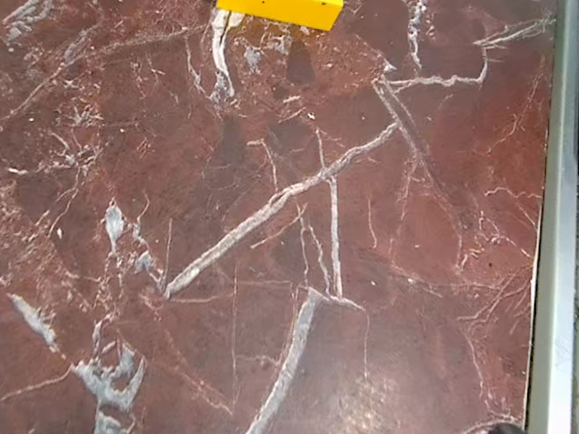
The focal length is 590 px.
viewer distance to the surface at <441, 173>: 30 cm
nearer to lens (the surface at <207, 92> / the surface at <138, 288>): the surface at <138, 288>
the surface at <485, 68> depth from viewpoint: 35 cm
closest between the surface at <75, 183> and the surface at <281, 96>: the surface at <75, 183>
